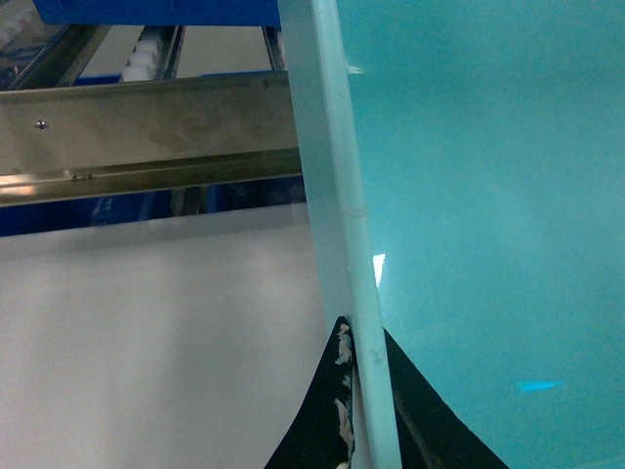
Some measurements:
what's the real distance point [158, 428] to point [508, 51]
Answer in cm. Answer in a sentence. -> I get 35 cm.
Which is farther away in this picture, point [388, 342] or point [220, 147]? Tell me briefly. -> Looks like point [220, 147].
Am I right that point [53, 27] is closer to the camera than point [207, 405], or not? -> no
